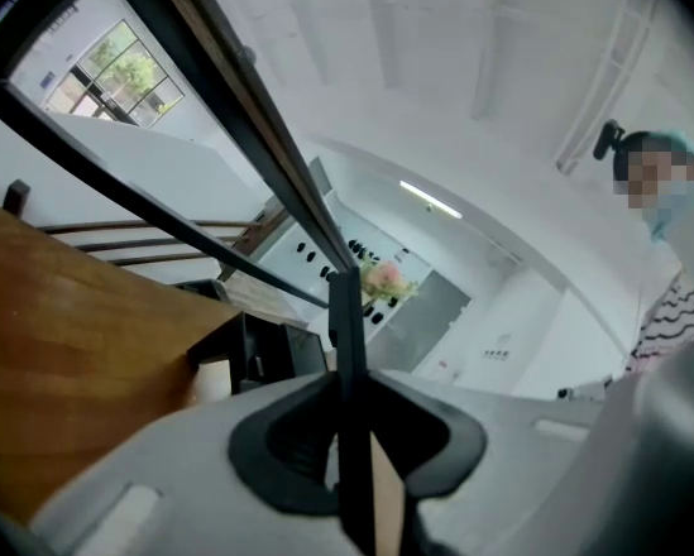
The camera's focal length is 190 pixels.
[request] What is the depth value of the black handset located at (344, 316)?
[reply] 0.12 metres
[request] In this image, which is closer: pixel (271, 225) or pixel (415, 245)?
[reply] pixel (271, 225)
[request] What's the depth of pixel (483, 296) in this frame?
[reply] 3.12 metres
[request] Check which of pixel (398, 351) and pixel (253, 182) is farther from the camera.
[reply] pixel (398, 351)
[request] Given pixel (432, 334) and pixel (293, 272), return the one farther from the camera.
[reply] pixel (293, 272)
